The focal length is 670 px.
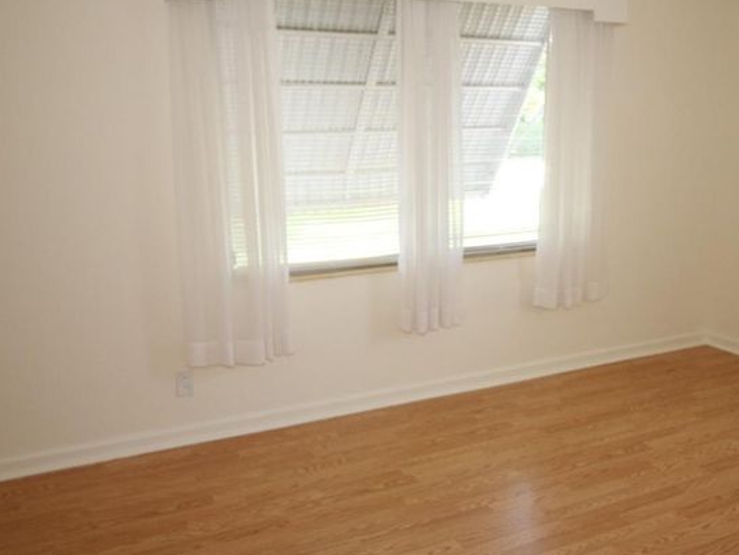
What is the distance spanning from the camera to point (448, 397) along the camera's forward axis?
11.7 ft

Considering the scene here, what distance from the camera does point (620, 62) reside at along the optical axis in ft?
12.1

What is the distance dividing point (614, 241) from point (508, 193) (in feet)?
2.47

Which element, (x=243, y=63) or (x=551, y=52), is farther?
(x=551, y=52)

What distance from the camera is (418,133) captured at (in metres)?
3.17

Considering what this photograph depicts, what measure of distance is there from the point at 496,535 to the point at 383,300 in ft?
4.60

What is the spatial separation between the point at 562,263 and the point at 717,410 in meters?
1.08

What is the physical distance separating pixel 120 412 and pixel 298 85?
1.66 metres

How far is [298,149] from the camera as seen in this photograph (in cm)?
316

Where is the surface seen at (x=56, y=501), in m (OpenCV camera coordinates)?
(-1.22, 0.88, 2.69)

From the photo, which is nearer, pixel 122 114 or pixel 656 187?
pixel 122 114

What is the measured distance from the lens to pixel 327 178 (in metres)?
3.25

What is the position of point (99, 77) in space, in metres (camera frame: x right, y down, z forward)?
(-1.08, -0.80, 2.76)

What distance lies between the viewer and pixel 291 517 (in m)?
2.50

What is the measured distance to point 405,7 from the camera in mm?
3045

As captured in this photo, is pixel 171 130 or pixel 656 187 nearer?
pixel 171 130

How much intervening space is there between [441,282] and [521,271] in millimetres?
576

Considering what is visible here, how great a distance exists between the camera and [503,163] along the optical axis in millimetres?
3617

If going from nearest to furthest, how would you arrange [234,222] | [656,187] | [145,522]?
[145,522] < [234,222] < [656,187]

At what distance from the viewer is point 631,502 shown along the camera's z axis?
2470mm

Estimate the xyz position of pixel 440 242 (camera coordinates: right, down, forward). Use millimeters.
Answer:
(363, -172, 3328)

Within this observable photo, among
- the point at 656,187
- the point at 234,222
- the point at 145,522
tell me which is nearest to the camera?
the point at 145,522

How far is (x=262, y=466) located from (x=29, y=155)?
1579 mm
